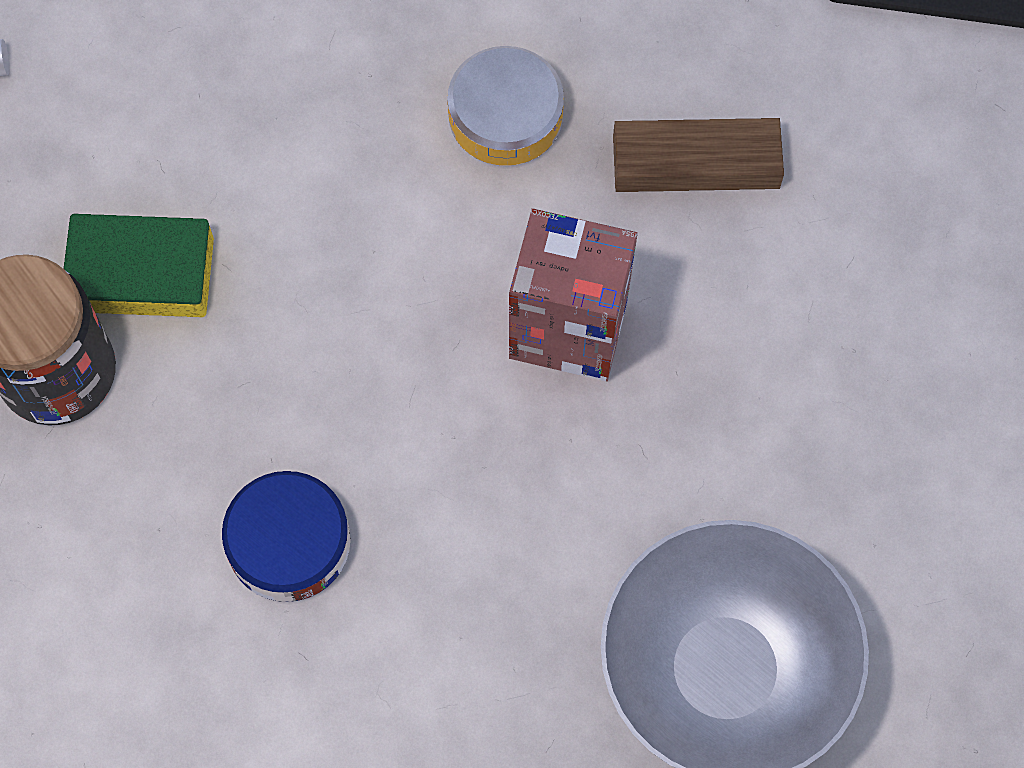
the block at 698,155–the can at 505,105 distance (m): 0.14
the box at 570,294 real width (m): 0.08
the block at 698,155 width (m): 0.05
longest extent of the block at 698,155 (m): 0.12
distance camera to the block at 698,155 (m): 1.48
